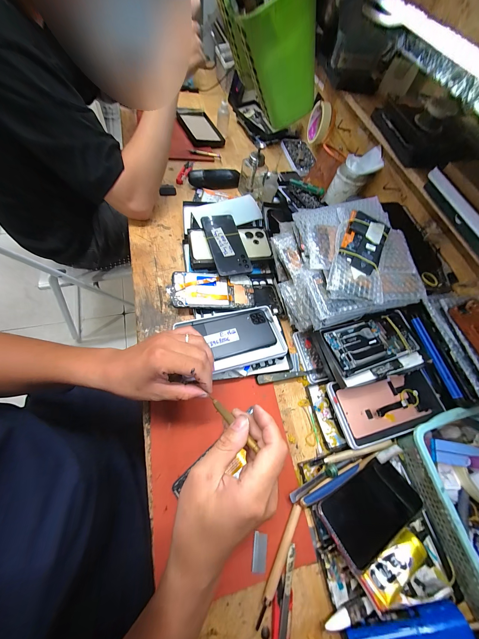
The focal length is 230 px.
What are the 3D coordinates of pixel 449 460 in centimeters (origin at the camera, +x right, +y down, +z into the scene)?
(30.8, 20.6, 33.6)

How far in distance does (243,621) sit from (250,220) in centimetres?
66.4

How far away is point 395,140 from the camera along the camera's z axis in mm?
422

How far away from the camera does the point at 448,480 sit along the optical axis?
13.37 inches

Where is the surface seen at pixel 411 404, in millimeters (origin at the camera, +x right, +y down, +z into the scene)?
(284, 141, 378)

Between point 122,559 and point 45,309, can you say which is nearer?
point 122,559

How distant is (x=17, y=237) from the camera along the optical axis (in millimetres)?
581

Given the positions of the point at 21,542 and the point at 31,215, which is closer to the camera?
the point at 21,542

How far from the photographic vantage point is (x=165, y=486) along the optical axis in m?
0.314

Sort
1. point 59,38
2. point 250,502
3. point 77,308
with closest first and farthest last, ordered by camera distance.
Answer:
point 250,502 → point 59,38 → point 77,308

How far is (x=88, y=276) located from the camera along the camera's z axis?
0.747 metres

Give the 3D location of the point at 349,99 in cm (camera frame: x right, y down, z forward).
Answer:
(23.8, -47.7, 49.8)

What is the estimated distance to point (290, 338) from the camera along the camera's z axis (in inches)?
17.89

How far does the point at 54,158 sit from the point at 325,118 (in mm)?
660

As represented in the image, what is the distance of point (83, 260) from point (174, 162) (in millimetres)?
382

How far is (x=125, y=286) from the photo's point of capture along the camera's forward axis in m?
0.809

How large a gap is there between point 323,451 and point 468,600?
0.238m

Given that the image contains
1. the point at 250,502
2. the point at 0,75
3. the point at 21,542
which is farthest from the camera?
the point at 0,75

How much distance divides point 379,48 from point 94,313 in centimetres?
125.8

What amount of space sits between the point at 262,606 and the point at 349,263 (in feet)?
1.503

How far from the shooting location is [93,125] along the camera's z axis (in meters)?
0.396

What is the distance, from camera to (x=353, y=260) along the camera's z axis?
347mm
